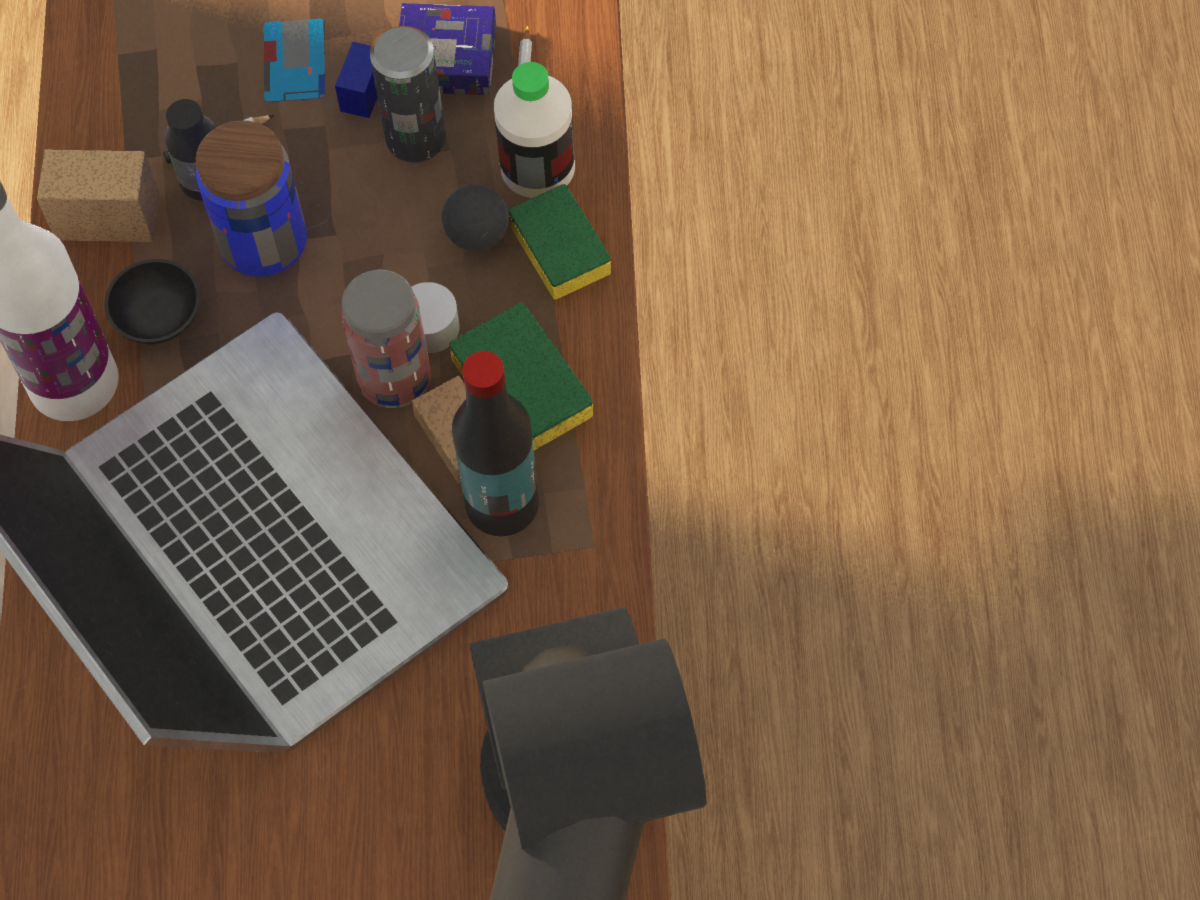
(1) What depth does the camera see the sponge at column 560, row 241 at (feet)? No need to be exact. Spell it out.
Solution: seven feet
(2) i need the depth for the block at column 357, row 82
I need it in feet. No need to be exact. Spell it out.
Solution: seven feet
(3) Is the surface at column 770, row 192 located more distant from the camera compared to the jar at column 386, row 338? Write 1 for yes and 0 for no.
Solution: 1
